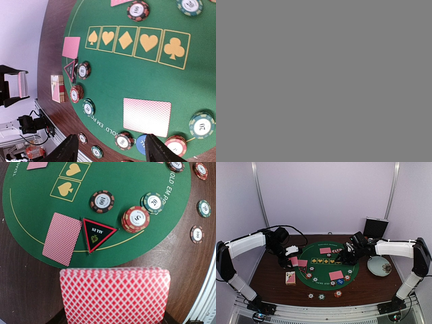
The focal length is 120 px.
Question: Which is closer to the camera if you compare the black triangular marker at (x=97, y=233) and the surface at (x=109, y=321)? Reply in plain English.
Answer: Between the black triangular marker at (x=97, y=233) and the surface at (x=109, y=321), the one that comes first in depth is the surface at (x=109, y=321).

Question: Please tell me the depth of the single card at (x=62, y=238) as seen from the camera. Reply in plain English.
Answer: The depth of the single card at (x=62, y=238) is 20.8 centimeters.

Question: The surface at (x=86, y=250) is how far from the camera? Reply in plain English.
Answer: The camera is separated from the surface at (x=86, y=250) by 20.7 centimeters.

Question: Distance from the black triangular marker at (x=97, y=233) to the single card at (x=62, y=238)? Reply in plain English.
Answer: Measured in 3D, the distance from the single card at (x=62, y=238) to the black triangular marker at (x=97, y=233) is 7.0 centimeters.

